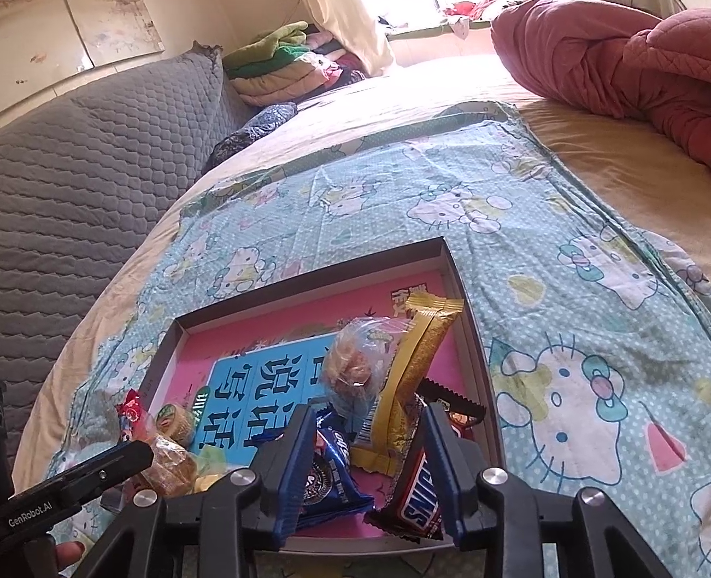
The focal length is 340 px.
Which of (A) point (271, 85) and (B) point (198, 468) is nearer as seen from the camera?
(B) point (198, 468)

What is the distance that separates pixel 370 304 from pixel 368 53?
232.4cm

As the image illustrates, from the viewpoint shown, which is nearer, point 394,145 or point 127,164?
point 394,145

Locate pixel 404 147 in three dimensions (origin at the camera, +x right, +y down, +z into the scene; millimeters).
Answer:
(81, -244, 538)

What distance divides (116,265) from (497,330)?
0.866 metres

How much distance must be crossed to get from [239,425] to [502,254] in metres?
0.264

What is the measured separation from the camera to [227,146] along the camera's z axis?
1108 mm

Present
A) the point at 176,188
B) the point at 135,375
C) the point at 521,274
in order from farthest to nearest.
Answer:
the point at 176,188
the point at 135,375
the point at 521,274

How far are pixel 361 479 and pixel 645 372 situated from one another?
19.7cm

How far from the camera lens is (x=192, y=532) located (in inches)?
2.32

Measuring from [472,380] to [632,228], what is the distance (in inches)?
8.82

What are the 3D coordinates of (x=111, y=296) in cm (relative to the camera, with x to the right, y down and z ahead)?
(-48.8, 0.0, 54.4)

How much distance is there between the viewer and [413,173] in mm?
455

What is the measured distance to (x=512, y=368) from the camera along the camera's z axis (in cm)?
19.5

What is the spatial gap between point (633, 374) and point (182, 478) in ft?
1.038

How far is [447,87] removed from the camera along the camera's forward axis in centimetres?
83.0

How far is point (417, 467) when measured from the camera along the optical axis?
0.142 metres

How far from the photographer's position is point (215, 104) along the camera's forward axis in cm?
126.8

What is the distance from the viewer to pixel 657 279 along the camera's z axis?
19.3 centimetres

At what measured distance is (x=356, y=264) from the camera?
298 millimetres

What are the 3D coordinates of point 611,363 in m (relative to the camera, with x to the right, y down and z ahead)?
(0.168, 0.044, 0.170)

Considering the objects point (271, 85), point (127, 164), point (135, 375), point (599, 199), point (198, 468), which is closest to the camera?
point (198, 468)

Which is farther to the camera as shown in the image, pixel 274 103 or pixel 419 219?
pixel 274 103
